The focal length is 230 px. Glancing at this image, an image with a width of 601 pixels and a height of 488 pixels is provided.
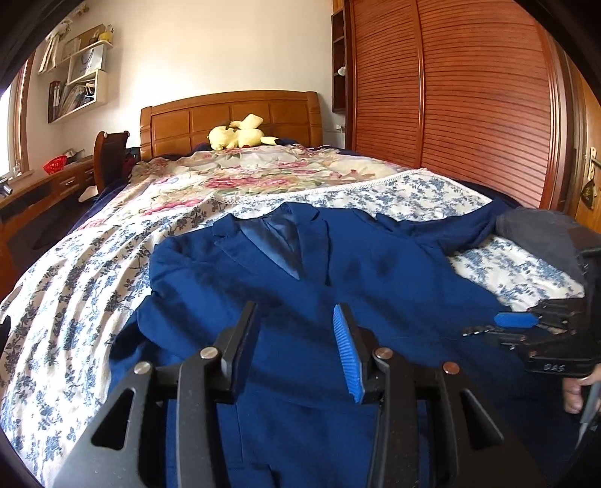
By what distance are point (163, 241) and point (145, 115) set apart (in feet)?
5.381

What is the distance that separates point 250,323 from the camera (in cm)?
9.7

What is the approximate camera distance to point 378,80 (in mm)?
1087

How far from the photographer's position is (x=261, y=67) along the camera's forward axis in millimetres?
1440

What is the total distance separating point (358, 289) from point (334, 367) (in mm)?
130

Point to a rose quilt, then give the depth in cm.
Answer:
(263, 176), 93.6 cm

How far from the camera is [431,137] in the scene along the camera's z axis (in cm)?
86.8

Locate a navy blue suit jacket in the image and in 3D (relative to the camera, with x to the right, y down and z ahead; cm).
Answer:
(337, 285), at (5.0, 4.7, 29.2)

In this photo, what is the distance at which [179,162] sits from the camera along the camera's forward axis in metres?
1.220

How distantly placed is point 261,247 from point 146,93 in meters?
1.888

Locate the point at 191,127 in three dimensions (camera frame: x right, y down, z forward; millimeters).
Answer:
(-806, -917, 1418)

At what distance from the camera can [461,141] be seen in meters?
0.713

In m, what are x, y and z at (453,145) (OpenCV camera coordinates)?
(0.671, -0.454, 0.762)

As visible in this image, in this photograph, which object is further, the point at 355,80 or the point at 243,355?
the point at 355,80

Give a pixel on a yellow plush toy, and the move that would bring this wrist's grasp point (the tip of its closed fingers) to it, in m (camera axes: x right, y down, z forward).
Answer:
(238, 137), offset (-0.412, -0.800, 1.281)

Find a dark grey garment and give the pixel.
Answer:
(536, 233)

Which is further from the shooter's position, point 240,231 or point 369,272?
point 240,231

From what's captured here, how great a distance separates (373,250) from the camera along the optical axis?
0.354 metres

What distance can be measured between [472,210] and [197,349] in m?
0.702

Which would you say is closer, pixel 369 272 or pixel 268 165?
pixel 369 272

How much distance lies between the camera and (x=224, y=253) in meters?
0.370
